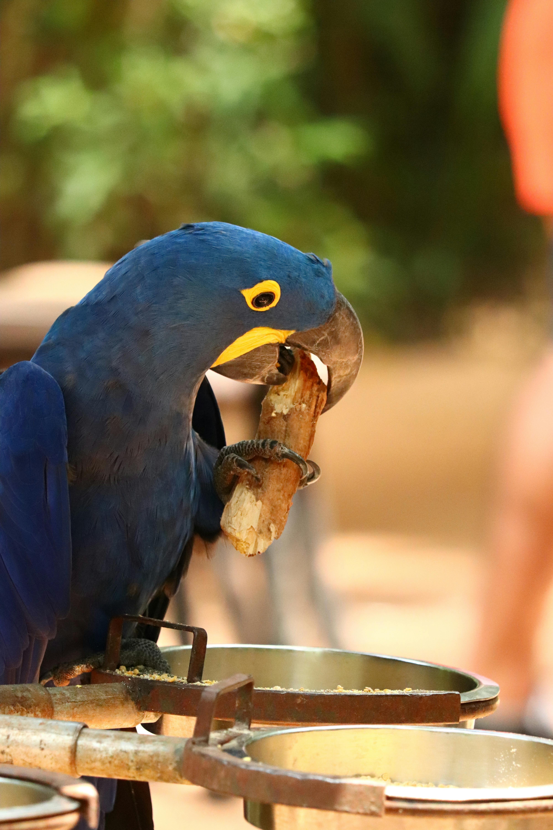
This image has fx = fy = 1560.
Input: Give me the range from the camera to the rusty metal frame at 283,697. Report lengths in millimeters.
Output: 854 mm
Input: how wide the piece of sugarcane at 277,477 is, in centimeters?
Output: 2.9 cm
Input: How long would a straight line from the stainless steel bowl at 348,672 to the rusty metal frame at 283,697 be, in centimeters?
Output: 12.5 cm
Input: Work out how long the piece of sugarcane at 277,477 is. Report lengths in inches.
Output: 5.2 in
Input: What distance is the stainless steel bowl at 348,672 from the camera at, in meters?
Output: 0.972 m
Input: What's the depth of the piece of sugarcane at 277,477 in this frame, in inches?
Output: 38.8 in
